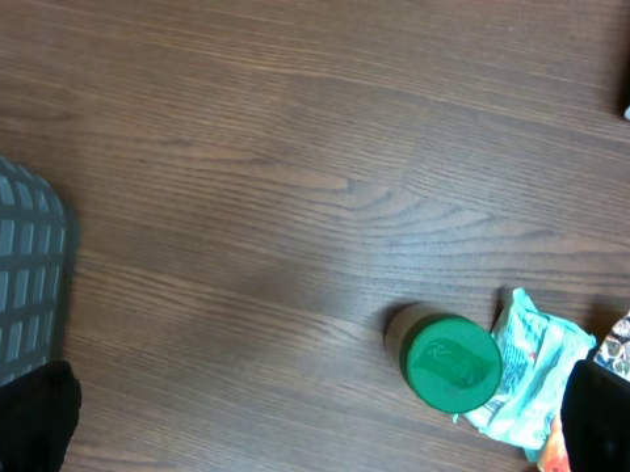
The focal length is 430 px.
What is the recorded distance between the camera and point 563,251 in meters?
0.385

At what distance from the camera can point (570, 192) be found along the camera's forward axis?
0.387m

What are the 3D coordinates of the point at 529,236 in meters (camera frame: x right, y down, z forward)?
(0.190, 0.001, 0.385)

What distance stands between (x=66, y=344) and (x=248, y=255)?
7.29 inches

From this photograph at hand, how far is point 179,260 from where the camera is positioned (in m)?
0.379

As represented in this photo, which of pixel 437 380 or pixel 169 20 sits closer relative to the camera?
pixel 437 380

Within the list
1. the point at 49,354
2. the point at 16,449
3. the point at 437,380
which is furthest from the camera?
the point at 49,354

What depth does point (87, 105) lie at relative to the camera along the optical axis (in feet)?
1.263

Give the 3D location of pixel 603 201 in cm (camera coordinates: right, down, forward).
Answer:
(25.5, -3.1, 38.7)

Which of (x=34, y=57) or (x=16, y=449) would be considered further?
(x=34, y=57)

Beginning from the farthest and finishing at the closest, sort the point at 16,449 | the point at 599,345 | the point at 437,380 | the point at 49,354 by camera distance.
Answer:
the point at 599,345, the point at 49,354, the point at 437,380, the point at 16,449

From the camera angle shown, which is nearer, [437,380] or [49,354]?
[437,380]

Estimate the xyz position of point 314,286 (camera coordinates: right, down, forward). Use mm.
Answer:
(-1, 45, 380)

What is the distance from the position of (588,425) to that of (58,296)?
0.382m

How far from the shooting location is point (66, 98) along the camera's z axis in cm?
38.5

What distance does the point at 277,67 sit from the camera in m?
0.389

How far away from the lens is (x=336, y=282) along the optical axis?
38.1 cm

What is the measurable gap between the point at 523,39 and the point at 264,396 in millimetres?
397

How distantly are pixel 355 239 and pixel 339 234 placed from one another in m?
0.015

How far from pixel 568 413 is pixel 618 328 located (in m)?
0.308

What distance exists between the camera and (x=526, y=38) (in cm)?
39.3

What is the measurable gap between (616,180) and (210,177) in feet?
1.188

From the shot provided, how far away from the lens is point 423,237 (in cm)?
38.3
